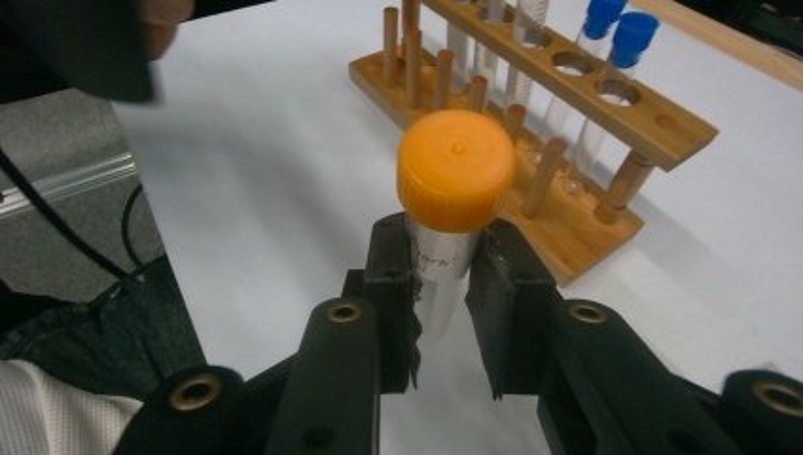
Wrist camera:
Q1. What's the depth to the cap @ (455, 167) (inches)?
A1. 2.2 in

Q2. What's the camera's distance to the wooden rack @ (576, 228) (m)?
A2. 0.243 m

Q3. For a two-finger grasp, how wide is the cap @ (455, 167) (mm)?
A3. 16 mm

